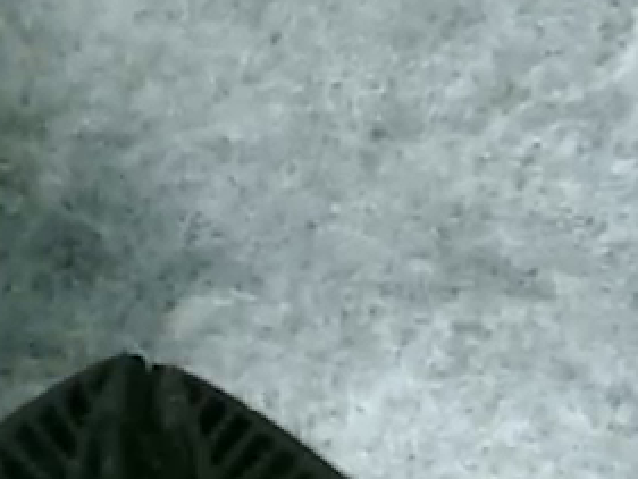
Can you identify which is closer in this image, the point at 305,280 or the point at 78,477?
the point at 78,477

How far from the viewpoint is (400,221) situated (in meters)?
0.162

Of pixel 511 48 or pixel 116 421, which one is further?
pixel 511 48

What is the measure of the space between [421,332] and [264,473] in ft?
0.182

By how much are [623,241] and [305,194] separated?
0.051 metres

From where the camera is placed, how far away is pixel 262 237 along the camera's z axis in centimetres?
15.8

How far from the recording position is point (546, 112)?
0.169 m

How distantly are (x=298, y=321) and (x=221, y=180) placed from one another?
2.5 cm

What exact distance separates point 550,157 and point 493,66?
17mm

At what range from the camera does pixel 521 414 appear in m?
0.159

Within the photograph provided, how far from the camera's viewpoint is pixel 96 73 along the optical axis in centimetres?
15.9

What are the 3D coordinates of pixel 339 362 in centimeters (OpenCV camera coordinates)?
(0.3, 1.9, 15.7)

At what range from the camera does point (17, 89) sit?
0.514 feet

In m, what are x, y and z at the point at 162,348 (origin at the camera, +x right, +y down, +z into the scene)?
(-0.024, 0.016, 0.153)

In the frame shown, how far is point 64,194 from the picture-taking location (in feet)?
0.509

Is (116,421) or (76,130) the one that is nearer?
(116,421)

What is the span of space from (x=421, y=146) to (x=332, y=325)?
0.032 metres

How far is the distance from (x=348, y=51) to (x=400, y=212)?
2.8cm

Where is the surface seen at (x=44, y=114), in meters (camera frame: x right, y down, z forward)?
(-0.043, -0.020, 0.157)

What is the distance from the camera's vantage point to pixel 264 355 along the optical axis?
15.5 centimetres

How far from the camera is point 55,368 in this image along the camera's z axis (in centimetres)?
15.0
